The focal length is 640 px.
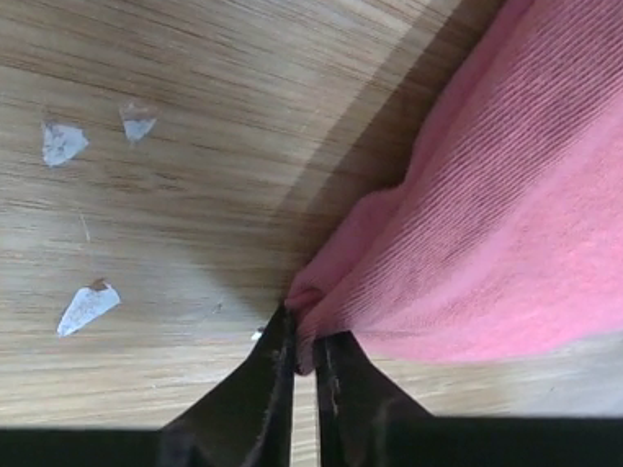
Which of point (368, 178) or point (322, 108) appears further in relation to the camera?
point (368, 178)

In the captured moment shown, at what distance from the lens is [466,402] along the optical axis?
0.949 ft

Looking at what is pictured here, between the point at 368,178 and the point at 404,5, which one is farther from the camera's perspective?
the point at 368,178

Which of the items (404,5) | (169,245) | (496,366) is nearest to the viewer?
(404,5)

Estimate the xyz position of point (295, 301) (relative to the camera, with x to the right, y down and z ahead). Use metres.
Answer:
(-0.003, 0.014, 0.136)

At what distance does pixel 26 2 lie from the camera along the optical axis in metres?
0.069

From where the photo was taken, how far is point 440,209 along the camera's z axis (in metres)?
0.108

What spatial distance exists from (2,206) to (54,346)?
42 mm

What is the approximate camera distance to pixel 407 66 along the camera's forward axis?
3.92 inches

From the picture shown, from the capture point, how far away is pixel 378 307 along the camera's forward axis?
123mm

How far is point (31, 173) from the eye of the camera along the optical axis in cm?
8.7

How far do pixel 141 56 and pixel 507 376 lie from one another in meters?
0.248

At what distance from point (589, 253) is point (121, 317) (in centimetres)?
10.3

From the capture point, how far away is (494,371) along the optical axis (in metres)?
0.268

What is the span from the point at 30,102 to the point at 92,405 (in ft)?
0.295

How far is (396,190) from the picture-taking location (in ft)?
0.376

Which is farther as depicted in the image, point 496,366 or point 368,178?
point 496,366

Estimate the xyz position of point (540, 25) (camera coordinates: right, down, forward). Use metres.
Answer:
(0.032, -0.030, 0.091)

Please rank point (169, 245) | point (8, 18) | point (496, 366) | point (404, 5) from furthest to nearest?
point (496, 366)
point (169, 245)
point (404, 5)
point (8, 18)

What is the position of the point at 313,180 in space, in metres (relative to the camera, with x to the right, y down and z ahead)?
(0.000, -0.009, 0.113)

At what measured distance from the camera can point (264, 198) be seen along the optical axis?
0.366ft

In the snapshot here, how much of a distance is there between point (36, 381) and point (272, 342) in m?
0.050

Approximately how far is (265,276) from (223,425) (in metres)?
0.055
